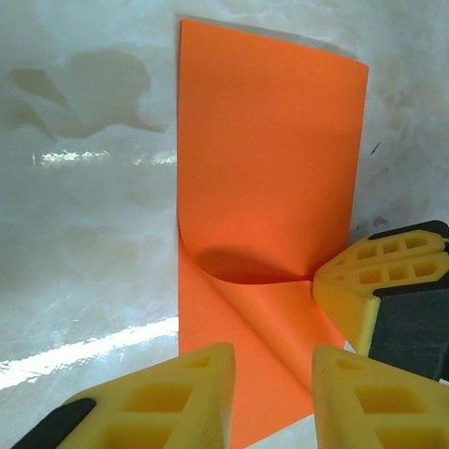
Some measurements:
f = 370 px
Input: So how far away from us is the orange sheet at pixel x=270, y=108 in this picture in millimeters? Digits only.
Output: 156
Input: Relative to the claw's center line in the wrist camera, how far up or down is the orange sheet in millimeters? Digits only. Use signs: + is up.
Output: 49
